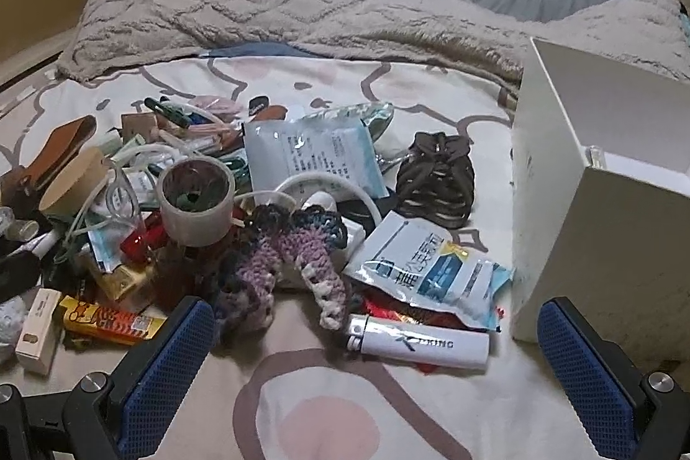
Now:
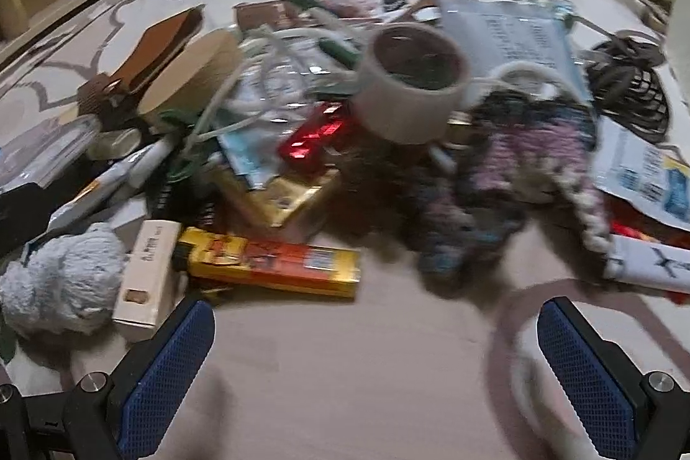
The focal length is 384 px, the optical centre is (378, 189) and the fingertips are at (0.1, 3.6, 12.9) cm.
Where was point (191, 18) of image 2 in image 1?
[85, 125]
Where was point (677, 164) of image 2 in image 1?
[463, 248]
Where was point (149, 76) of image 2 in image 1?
[50, 175]
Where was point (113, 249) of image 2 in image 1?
[17, 306]
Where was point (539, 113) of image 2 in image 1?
[297, 220]
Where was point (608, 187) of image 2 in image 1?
[363, 276]
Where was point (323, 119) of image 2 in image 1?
[145, 226]
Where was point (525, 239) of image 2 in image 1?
[288, 317]
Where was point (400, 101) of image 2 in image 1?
[179, 219]
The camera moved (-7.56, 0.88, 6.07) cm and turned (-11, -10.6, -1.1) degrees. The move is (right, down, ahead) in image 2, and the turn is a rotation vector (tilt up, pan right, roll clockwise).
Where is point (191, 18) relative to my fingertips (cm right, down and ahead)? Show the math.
Match in image 1: (85, 125)
Lens distortion: too large to triangulate
Depth ≈ 24.4 cm
Right of the camera ≈ -14.1 cm
Down from the camera ≈ -12.9 cm
Offset = (right, down, depth) − fingertips = (-14.1, -12.9, 24.4) − (0.1, 3.6, 12.9) = (-14.2, -16.5, 11.5) cm
Between the fingers? no
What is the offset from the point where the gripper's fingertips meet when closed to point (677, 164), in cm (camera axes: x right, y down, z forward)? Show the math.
Match in image 1: (463, 248)
Lens distortion: too large to triangulate
Depth ≈ 17.0 cm
Right of the camera ≈ 17.1 cm
Down from the camera ≈ -1.5 cm
Offset = (right, down, depth) − fingertips = (17.1, -1.5, 17.0) − (0.1, 3.6, 12.9) = (17.0, -5.1, 4.1) cm
Between the fingers? no
